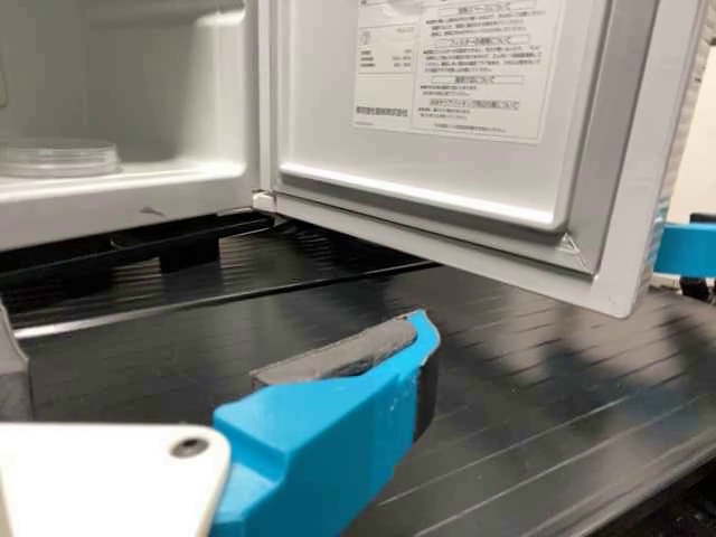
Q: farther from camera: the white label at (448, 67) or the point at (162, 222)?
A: the point at (162, 222)
